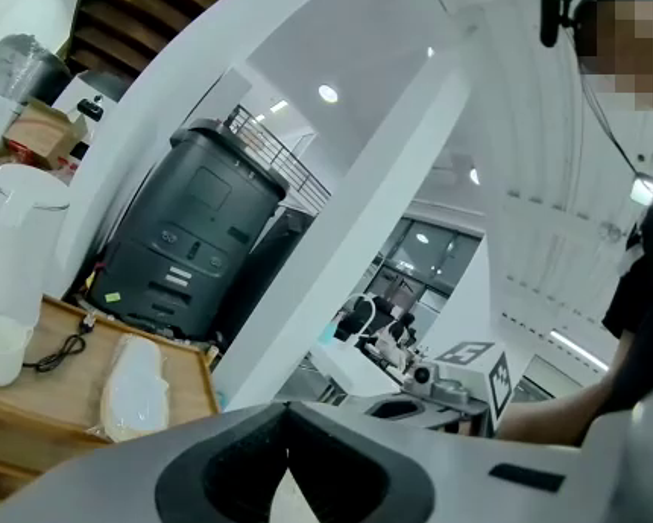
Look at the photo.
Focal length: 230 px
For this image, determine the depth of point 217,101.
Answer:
167.7 centimeters
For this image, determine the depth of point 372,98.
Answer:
428.1 centimeters
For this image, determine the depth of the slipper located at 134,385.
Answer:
26.7 centimeters
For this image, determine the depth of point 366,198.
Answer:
92.0 centimeters
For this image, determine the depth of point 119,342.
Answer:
34.8 centimeters
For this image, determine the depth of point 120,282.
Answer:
68.9 centimeters
